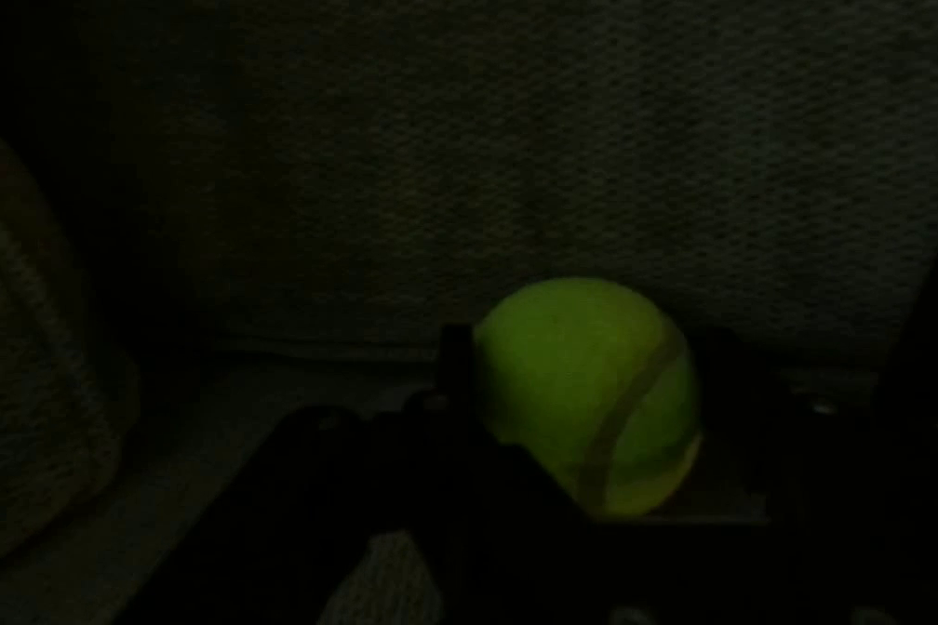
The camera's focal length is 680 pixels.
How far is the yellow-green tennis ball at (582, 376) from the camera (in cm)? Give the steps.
Real size: about 5.7 cm
Opposite edges: (496, 307), (690, 464)
Size in pixels = sqrt((690 - 496)^2 + (464 - 307)^2) = 250 px
Distance from the camera = focal length * real size / size in pixels = 680 * 5.7 / 250 = 15.5 cm
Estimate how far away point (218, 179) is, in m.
0.199
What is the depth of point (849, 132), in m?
0.145
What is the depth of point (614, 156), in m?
0.162
